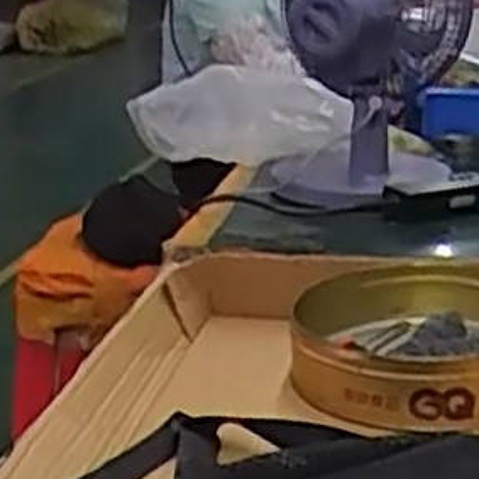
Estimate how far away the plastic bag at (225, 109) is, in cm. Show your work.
Edge pixels: (128, 114), (353, 114)
True span ≈ 27.4 cm
Apparent span = 353 − 128 = 225 px
Focal length ≈ 1140 px
Distance from the camera = focal length × true span / apparent span = 1140 × 27.4 / 225 = 138.8 cm
